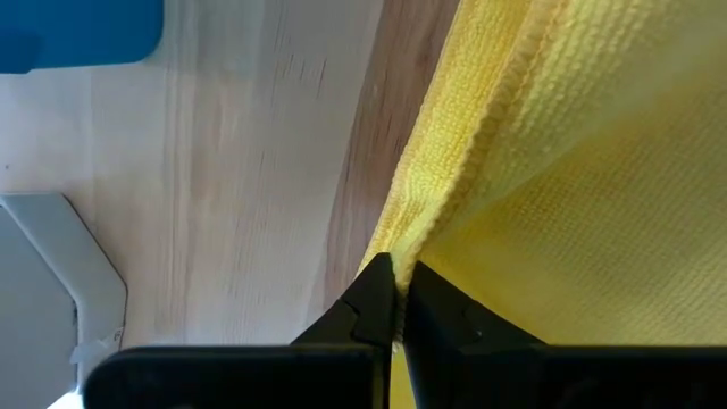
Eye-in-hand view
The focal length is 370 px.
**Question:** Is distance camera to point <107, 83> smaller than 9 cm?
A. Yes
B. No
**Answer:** B

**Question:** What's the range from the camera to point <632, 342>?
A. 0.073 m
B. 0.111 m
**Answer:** B

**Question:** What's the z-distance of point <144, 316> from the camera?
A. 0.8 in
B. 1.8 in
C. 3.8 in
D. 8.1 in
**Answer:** D

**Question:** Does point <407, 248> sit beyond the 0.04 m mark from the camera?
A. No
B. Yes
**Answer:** B

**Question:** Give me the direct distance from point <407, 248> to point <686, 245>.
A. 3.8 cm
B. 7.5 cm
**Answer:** B

